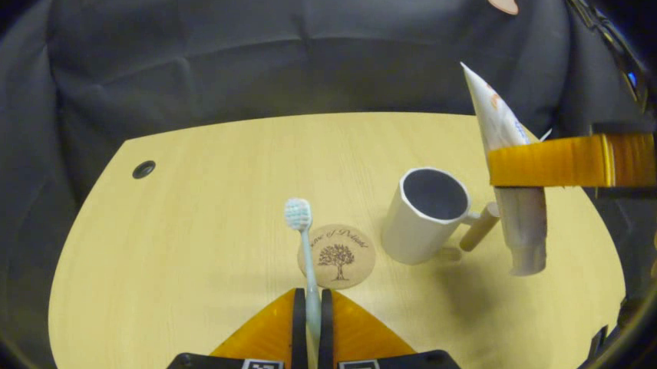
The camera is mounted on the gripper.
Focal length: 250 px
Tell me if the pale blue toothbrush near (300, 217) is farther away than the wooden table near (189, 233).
No.
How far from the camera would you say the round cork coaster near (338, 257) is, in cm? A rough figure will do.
27 cm.
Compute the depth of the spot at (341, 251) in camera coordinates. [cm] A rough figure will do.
28 cm.
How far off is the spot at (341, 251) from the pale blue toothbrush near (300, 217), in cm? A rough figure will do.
15 cm.
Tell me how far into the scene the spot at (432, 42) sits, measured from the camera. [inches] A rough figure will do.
20 in.
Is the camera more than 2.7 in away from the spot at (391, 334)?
Yes.
